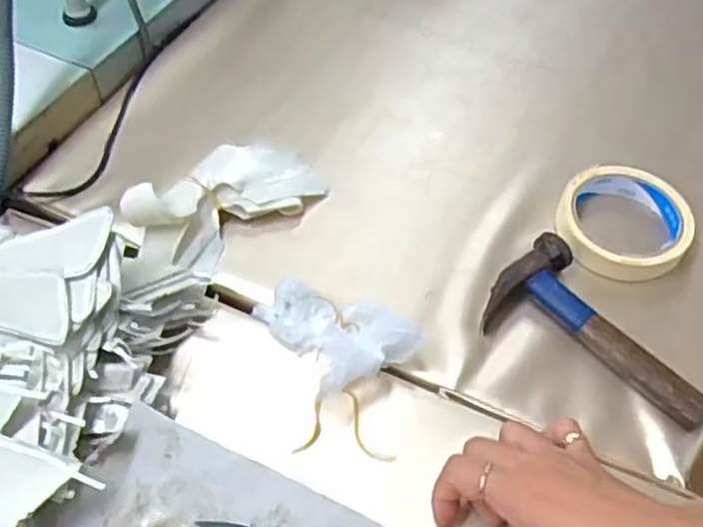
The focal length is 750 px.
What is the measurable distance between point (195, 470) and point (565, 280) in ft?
0.956

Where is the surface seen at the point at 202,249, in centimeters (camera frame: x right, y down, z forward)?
(-10.9, -1.1, 54.5)

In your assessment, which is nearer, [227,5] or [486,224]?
[486,224]

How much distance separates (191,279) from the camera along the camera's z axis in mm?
499

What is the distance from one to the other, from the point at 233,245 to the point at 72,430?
0.614ft

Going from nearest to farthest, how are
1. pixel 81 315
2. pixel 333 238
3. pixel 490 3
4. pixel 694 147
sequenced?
pixel 81 315 → pixel 333 238 → pixel 694 147 → pixel 490 3

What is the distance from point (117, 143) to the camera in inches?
24.36

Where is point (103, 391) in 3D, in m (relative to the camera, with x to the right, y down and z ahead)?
(-0.149, 0.077, 0.450)

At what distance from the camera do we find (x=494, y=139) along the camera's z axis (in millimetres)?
628

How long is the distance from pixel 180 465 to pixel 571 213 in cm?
33.0

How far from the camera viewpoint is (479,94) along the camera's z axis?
2.144 feet

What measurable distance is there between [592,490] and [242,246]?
0.299 metres

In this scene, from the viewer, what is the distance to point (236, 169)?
22.38 inches

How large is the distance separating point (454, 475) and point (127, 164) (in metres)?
0.362

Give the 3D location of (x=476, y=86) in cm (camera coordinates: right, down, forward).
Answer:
(11.1, -15.6, 66.1)

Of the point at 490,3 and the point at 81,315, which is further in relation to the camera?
the point at 490,3

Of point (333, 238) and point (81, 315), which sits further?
point (333, 238)

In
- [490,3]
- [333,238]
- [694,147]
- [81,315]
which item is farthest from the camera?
[490,3]

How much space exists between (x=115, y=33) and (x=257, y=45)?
126mm

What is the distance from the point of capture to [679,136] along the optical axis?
0.652 m

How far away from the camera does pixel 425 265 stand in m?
0.551

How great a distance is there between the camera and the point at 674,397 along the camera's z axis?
480 millimetres

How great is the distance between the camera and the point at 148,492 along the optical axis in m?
0.432
